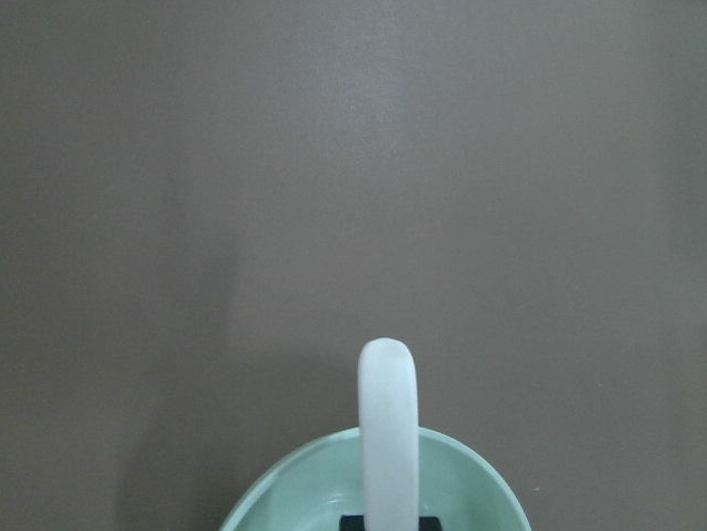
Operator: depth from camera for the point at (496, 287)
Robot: 28.4 cm
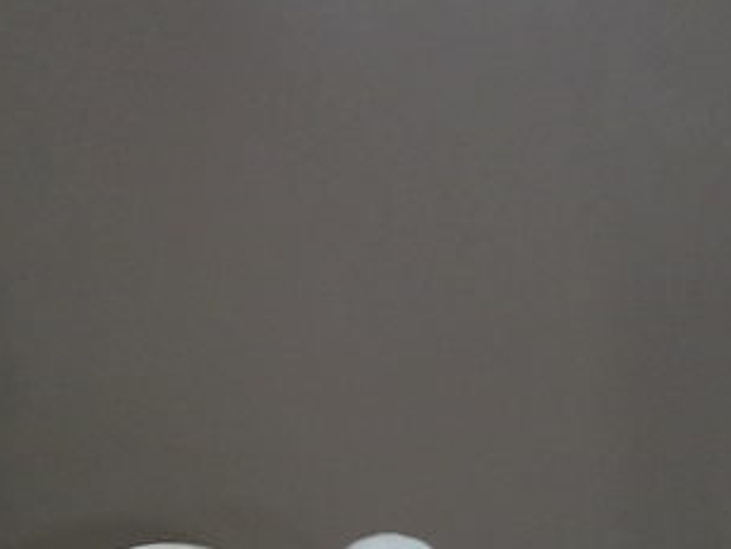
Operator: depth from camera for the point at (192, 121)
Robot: 28.1 cm
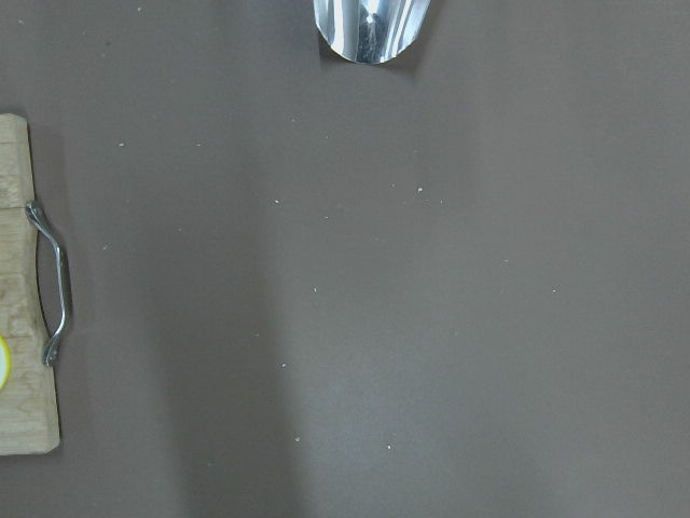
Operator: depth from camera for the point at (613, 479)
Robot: 36.8 cm
